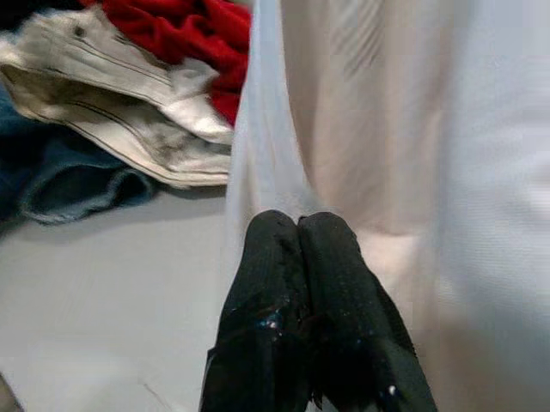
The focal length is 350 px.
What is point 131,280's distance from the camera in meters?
0.23

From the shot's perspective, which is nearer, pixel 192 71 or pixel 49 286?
pixel 49 286

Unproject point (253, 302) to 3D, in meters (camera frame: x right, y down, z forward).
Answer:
(-0.003, 0.017, 0.061)

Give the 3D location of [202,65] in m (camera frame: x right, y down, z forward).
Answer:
(-0.065, -0.132, 0.317)

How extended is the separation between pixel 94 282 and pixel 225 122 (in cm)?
16.4

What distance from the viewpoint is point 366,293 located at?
0.205 ft

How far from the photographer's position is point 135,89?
0.29 m

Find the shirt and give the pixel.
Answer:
[344, 103]

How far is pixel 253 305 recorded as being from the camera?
61 millimetres

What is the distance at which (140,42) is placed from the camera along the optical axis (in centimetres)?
30.6

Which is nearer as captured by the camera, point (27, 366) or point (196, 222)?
point (27, 366)

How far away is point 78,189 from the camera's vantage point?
299mm

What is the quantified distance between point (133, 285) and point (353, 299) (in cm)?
19.8

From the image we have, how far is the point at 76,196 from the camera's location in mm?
298

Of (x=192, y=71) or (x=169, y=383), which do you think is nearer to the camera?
(x=169, y=383)

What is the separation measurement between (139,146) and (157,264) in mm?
127

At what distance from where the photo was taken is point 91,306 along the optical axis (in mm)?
215

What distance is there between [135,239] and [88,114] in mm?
136
